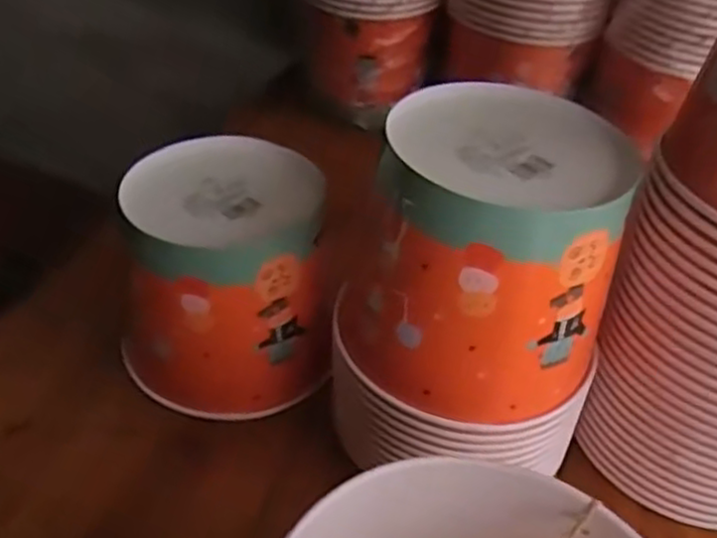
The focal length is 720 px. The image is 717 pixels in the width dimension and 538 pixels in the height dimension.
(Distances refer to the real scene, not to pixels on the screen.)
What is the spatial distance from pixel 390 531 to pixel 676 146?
0.250m

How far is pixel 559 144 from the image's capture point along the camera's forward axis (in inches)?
15.31

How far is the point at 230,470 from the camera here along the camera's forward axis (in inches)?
17.47

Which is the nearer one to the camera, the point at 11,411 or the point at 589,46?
the point at 11,411

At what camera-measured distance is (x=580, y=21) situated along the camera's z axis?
2.229ft

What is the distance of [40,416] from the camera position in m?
0.481

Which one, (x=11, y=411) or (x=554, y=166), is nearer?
(x=554, y=166)

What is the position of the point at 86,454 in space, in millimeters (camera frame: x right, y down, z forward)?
(-173, 118, 458)

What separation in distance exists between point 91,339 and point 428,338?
0.951 ft

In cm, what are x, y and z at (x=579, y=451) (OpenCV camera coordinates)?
(14.7, 12.1, 47.9)

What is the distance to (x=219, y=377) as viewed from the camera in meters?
0.476

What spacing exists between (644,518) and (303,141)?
0.533m

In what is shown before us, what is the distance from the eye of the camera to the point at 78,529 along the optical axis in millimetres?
415

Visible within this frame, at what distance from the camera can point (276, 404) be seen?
0.488 m

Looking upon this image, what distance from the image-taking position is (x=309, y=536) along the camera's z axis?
0.288m

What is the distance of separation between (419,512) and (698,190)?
0.212 m

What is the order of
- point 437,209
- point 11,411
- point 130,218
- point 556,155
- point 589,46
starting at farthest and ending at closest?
point 589,46
point 11,411
point 130,218
point 556,155
point 437,209

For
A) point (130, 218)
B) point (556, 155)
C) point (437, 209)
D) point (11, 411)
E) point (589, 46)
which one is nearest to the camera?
point (437, 209)

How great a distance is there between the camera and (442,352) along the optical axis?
374 mm

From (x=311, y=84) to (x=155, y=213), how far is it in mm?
390

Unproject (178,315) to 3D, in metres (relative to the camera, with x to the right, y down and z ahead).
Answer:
(-0.112, 0.029, 0.447)

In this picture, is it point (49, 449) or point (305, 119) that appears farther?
point (305, 119)

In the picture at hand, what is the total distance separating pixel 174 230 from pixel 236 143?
0.275ft
